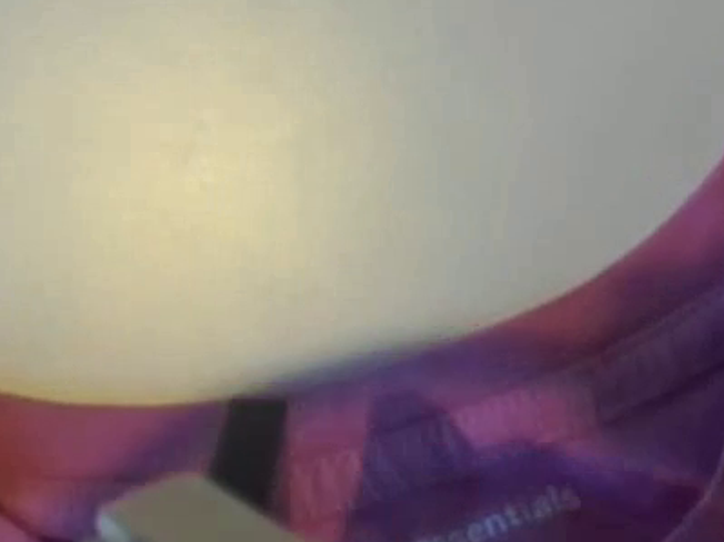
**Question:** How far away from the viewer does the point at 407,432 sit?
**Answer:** About 19.0 centimetres.

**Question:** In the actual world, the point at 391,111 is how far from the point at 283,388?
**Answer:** About 4.4 centimetres.

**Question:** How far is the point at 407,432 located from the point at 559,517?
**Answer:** About 2.4 centimetres.

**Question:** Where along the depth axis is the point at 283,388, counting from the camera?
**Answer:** About 19.8 centimetres.

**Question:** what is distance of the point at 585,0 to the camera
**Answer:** About 18.8 centimetres.

